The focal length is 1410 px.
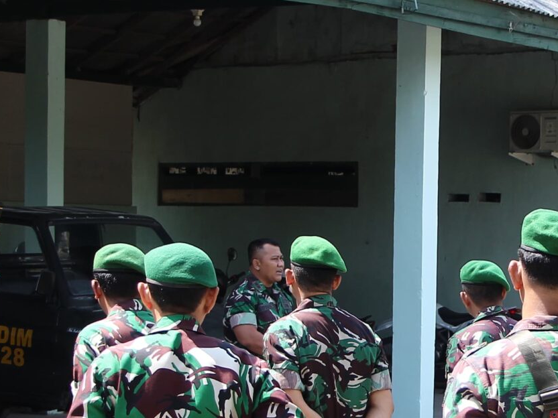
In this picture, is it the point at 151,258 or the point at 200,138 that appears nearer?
the point at 151,258

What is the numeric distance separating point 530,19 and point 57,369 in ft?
15.9

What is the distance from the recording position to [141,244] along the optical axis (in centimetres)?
1383

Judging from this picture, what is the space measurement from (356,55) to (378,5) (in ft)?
22.9

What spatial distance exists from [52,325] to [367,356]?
592 cm

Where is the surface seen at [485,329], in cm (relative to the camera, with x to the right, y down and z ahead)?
(91, 53, 617)

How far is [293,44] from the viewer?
18586 mm

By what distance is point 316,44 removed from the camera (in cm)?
1832

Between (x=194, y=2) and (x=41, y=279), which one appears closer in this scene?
(x=41, y=279)

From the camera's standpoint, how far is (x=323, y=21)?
1827 centimetres

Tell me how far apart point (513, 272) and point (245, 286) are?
15.3 feet

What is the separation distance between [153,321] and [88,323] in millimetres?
5801

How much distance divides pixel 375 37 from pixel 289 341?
12.4 metres

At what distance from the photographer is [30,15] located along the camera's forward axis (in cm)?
1519

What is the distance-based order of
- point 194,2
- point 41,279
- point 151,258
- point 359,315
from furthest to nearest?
point 359,315
point 194,2
point 41,279
point 151,258

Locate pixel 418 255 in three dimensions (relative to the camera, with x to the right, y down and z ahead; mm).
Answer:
(1186, 393, 11981)

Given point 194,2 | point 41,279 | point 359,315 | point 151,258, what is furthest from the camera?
point 359,315

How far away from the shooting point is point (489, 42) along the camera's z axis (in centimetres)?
1695

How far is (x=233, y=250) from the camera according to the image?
1892 centimetres

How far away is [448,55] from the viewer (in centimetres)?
1746

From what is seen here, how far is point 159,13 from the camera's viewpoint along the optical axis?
57.3 feet

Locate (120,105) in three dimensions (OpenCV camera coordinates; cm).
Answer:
(-207, -136, 1934)
